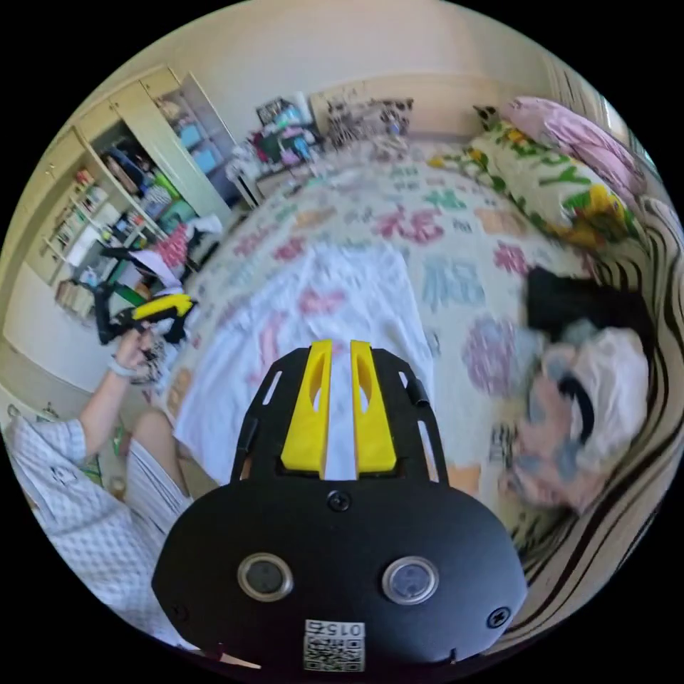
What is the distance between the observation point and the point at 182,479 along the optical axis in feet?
1.295

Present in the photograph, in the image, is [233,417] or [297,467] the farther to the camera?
[233,417]

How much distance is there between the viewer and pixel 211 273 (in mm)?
739

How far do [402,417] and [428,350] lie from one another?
0.989 ft

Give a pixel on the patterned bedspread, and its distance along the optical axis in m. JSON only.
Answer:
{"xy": [442, 235], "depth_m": 0.454}

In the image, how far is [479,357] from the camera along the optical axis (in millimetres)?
308

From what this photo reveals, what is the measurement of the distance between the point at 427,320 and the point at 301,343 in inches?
10.23

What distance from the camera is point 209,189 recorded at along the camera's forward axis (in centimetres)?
160.6

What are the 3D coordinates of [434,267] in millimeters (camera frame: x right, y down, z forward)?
(217, -184, 415)

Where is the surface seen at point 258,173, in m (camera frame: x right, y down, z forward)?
(-0.790, -1.662, 1.398)

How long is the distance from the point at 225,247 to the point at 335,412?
3.246 ft

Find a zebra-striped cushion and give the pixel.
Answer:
(662, 285)

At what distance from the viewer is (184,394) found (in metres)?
0.479

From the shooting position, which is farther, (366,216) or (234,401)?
(366,216)

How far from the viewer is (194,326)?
0.599 meters

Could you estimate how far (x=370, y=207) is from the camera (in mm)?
604

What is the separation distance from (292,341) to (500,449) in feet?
1.484

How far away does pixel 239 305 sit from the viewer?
21.95 inches

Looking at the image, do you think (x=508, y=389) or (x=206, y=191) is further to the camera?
(x=206, y=191)
